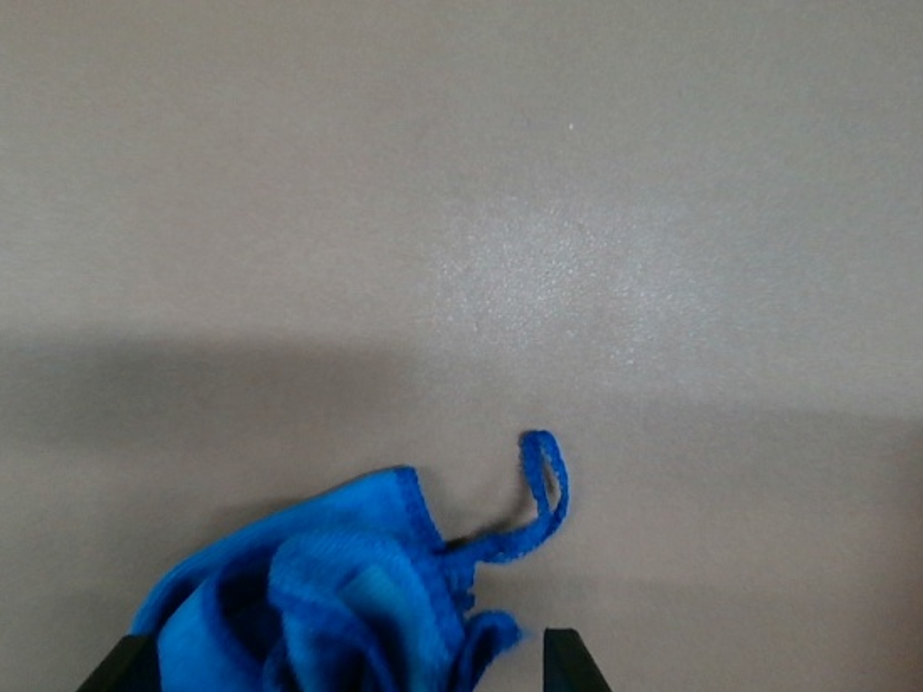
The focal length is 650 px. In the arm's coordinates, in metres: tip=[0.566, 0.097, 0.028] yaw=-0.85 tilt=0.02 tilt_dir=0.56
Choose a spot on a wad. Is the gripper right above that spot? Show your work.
Wad: pixel (325, 676)
Going straight down, the gripper lands at: (352, 643)
Offset right in the picture ≈ -0.006 m
Offset up in the picture ≈ 0.000 m
Picture right, in the arm's axes = (cos(yaw), sin(yaw)) = (cos(-0.85), sin(-0.85)) = (0.660, -0.751)
Picture up, in the arm's axes = (-sin(yaw), cos(yaw)) = (0.751, 0.660)
Move = offset right × picture right + offset up × picture up = -0.006 × (0.660, -0.751) + 0.000 × (0.751, 0.660) = (-0.004, 0.005) m
New position = tip + move = (0.566, 0.097) + (-0.004, 0.005) = (0.562, 0.102) m
Length of the move = √((-0.004)² + 0.005²) = 0.006 m
Lined up (within 0.02 m)? 0.006 < 0.02, so yes
